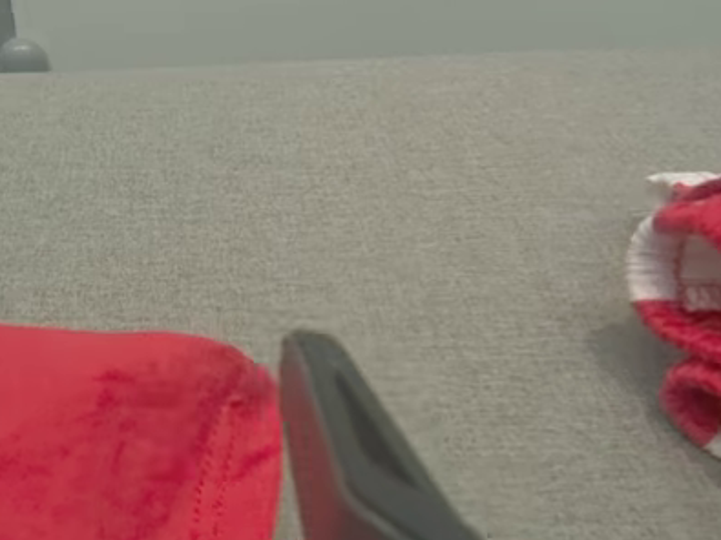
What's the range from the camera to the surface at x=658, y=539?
21.3 cm.
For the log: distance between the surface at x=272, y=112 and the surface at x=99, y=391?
18.7 cm.
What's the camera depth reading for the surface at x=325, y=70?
40.0 cm.
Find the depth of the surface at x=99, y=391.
19.0 cm.
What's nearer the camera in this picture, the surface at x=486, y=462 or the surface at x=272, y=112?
The surface at x=486, y=462.
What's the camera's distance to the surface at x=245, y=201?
29.3 cm.
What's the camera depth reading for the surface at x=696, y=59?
42.9 cm.
